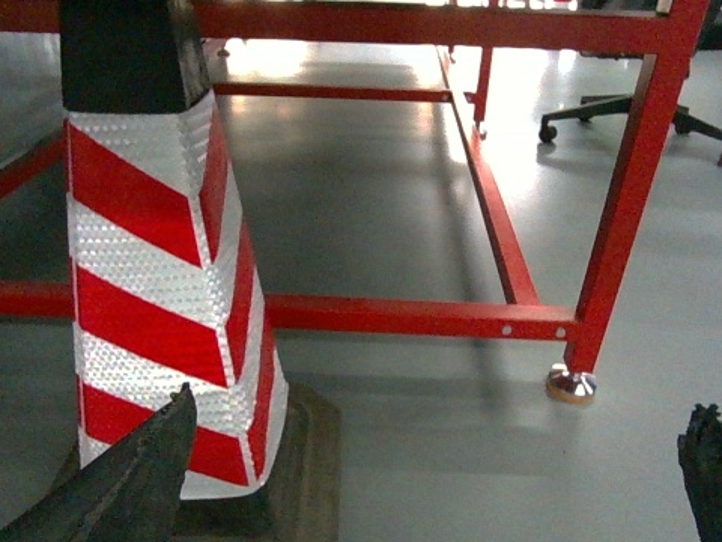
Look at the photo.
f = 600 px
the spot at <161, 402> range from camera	60.2 cm
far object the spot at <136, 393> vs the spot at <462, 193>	the spot at <462, 193>
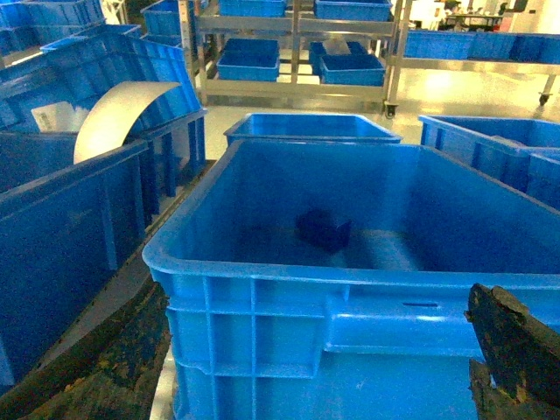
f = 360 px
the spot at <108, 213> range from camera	44.0 cm
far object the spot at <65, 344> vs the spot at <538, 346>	the spot at <65, 344>
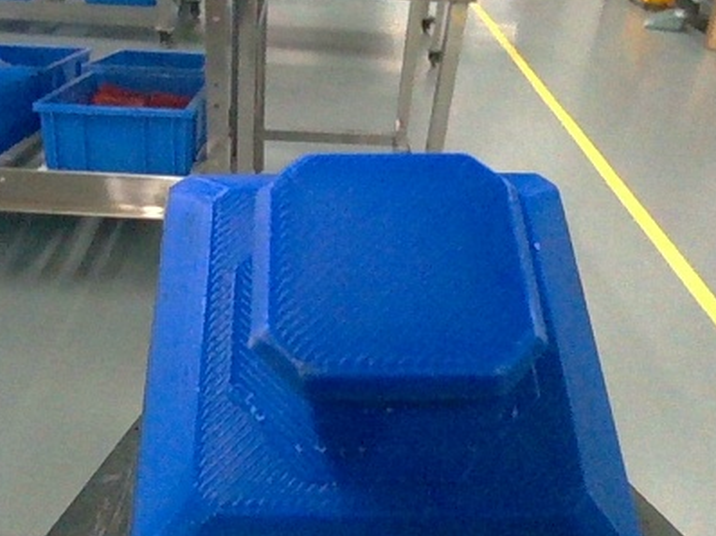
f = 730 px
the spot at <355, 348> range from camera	6.0 cm
